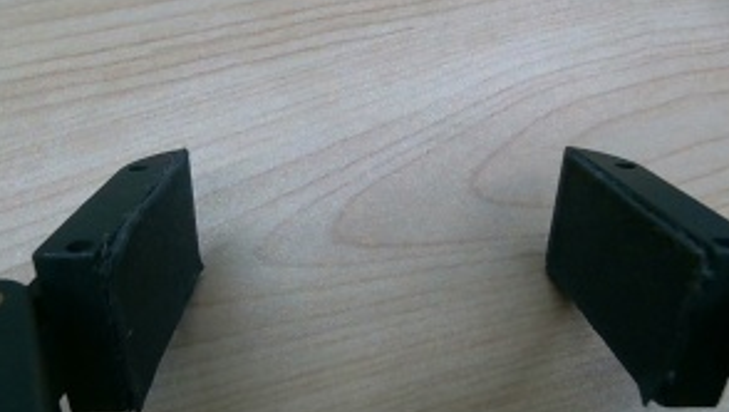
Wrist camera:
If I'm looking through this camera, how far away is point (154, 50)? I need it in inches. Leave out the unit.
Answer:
5
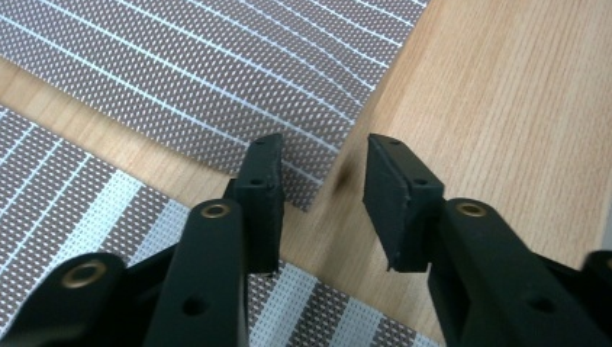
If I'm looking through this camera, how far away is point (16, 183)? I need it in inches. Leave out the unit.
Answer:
4
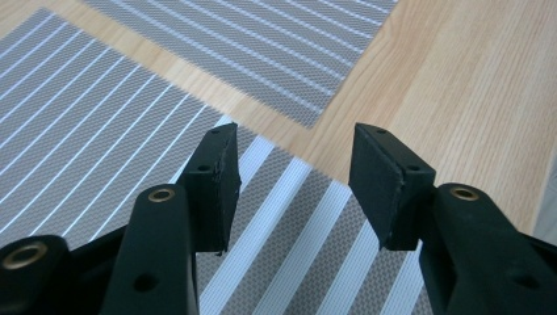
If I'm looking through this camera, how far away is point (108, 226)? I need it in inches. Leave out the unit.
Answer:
5
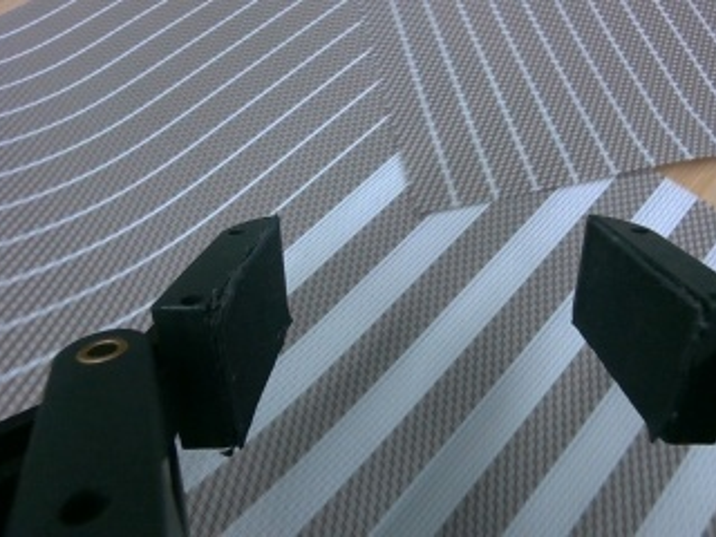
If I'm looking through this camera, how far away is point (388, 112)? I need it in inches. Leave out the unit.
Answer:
7
